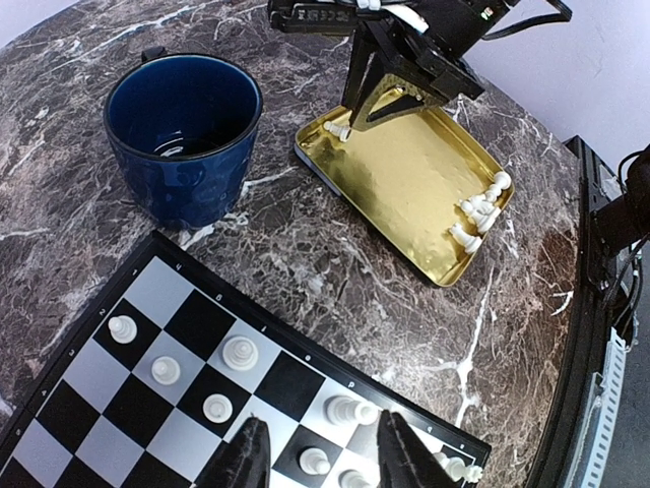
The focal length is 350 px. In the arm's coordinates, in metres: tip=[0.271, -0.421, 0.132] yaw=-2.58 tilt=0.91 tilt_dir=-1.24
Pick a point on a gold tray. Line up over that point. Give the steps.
Gold tray: pixel (404, 172)
Spot straight below the gripper: (270, 417)
Error right in the picture: about 0.110 m
Error up in the picture: about 0.198 m
Picture right, in the arm's axes = (cos(yaw), sin(yaw)) = (cos(-2.58), sin(-2.58)) = (-0.846, -0.533)
Picture up, in the arm's axes = (-sin(yaw), cos(yaw)) = (0.533, -0.846)
Move = error right * picture right + error up * picture up = 0.110 * (-0.846, -0.533) + 0.198 * (0.533, -0.846) = (0.012, -0.226) m
Target = tip + move = (0.271, -0.421) + (0.012, -0.226) = (0.283, -0.647) m
Distance to move = sqrt(0.012^2 + (-0.226)^2) = 0.226 m
Lined up before moving (within 0.02 m)? 0.226 >= 0.02, so no
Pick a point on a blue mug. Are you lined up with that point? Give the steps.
Blue mug: pixel (181, 114)
Spot straight below the gripper: (270, 417)
Error right in the picture: about -0.079 m
Error up in the picture: about 0.190 m
Picture right, in the arm's axes = (cos(yaw), sin(yaw)) = (cos(-2.58), sin(-2.58)) = (-0.846, -0.533)
Picture up, in the arm's axes = (-sin(yaw), cos(yaw)) = (0.533, -0.846)
Move = error right * picture right + error up * picture up = -0.079 * (-0.846, -0.533) + 0.190 * (0.533, -0.846) = (0.168, -0.119) m
Target = tip + move = (0.271, -0.421) + (0.168, -0.119) = (0.439, -0.540) m
Distance to move = sqrt(0.168^2 + (-0.119)^2) = 0.206 m
Lined up (within 0.02 m)? 0.206 >= 0.02, so no
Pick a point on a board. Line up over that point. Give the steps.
Board: pixel (95, 424)
Spot straight below the gripper: (270, 417)
Error right in the picture: about -0.102 m
Error up in the picture: about -0.014 m
Picture right, in the arm's axes = (cos(yaw), sin(yaw)) = (cos(-2.58), sin(-2.58)) = (-0.846, -0.533)
Picture up, in the arm's axes = (-sin(yaw), cos(yaw)) = (0.533, -0.846)
Move = error right * picture right + error up * picture up = -0.102 * (-0.846, -0.533) + (-0.014) * (0.533, -0.846) = (0.079, 0.066) m
Target = tip + move = (0.271, -0.421) + (0.079, 0.066) = (0.350, -0.355) m
Distance to move = sqrt(0.079^2 + 0.066^2) = 0.103 m
Lined up before moving (within 0.02 m)? 0.103 >= 0.02, so no
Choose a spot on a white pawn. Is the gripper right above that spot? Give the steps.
White pawn: pixel (468, 241)
Spot straight below the gripper: (270, 417)
Error right in the picture: about 0.159 m
Error up in the picture: about 0.131 m
Picture right, in the arm's axes = (cos(yaw), sin(yaw)) = (cos(-2.58), sin(-2.58)) = (-0.846, -0.533)
Picture up, in the arm's axes = (-sin(yaw), cos(yaw)) = (0.533, -0.846)
Move = error right * picture right + error up * picture up = 0.159 * (-0.846, -0.533) + 0.131 * (0.533, -0.846) = (-0.065, -0.196) m
Target = tip + move = (0.271, -0.421) + (-0.065, -0.196) = (0.206, -0.617) m
Distance to move = sqrt((-0.065)^2 + (-0.196)^2) = 0.206 m
Lined up (within 0.02 m)? 0.206 >= 0.02, so no
